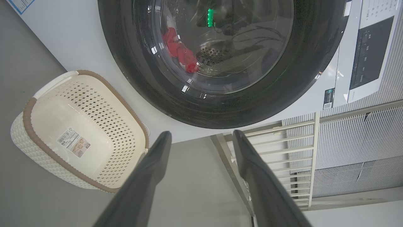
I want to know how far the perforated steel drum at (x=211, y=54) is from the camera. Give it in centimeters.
Estimated at 43.7 centimeters.
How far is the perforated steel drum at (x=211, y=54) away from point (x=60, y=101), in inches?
Looks like 18.0 inches.
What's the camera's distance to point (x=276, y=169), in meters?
Its depth is about 2.018 meters.
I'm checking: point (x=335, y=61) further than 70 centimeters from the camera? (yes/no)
no
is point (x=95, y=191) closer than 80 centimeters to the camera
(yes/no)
yes
